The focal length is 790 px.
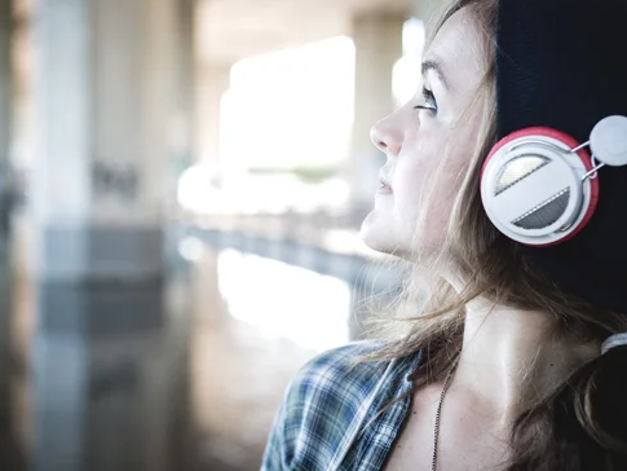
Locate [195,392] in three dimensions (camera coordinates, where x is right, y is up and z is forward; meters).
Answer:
(-1.08, -1.45, 7.31)

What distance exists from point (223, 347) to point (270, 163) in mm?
50632

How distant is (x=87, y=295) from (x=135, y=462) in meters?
7.93

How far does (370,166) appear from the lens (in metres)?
29.5

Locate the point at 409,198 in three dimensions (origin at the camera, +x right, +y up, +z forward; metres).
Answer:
(0.19, 0.07, 1.61)

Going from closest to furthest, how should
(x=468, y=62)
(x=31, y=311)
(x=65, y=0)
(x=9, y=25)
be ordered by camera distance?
(x=468, y=62) → (x=31, y=311) → (x=65, y=0) → (x=9, y=25)

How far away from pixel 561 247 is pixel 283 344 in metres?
8.00

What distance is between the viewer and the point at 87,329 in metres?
10.1

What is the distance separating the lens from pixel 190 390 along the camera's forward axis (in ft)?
24.3

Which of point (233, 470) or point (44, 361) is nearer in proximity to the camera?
point (233, 470)

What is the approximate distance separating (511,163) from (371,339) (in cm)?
68

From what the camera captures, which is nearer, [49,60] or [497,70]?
[497,70]

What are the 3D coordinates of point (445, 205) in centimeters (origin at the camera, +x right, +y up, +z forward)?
(26, 6, 157)

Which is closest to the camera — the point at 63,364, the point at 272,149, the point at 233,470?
the point at 233,470

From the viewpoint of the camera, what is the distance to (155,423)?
6379 mm

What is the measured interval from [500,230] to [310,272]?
15.0 m

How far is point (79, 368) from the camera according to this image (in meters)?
8.13

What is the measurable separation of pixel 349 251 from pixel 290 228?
469cm

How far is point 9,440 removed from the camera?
591 centimetres

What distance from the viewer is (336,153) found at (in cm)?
5944

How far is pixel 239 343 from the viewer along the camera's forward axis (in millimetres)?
9487

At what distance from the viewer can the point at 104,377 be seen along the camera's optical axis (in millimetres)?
7767

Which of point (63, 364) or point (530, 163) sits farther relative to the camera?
point (63, 364)
